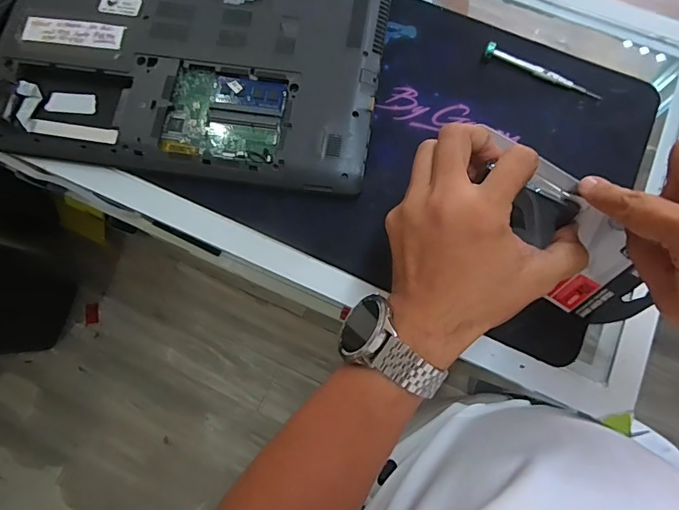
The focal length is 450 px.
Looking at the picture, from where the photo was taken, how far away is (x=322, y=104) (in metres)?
0.414

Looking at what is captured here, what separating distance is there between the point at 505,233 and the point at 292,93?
0.256 m

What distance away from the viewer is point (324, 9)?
43.2cm

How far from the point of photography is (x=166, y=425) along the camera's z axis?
54.11 inches

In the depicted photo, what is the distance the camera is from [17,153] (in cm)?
44.5

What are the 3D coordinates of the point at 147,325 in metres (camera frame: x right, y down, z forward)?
(-0.570, 0.207, 1.421)

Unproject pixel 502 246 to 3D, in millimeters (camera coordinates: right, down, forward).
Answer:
(98, -5, 264)

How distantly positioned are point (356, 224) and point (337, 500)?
0.728ft

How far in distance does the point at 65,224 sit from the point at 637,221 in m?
1.535

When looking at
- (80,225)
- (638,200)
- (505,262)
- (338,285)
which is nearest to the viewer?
(638,200)

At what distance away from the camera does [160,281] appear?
4.665ft

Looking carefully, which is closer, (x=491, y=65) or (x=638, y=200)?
(x=638, y=200)

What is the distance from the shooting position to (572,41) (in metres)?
0.609

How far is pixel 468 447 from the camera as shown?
0.347m

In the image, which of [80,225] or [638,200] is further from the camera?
[80,225]

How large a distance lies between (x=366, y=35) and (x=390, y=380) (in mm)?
324

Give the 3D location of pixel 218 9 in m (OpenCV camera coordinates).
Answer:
(-0.119, -0.247, 0.447)

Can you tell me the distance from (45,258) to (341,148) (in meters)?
1.315

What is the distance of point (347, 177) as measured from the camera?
403 mm

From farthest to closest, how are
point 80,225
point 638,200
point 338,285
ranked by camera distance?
point 80,225, point 338,285, point 638,200

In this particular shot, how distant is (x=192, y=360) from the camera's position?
139.6cm

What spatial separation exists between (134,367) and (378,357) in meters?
1.305

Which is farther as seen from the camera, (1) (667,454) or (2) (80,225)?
(2) (80,225)
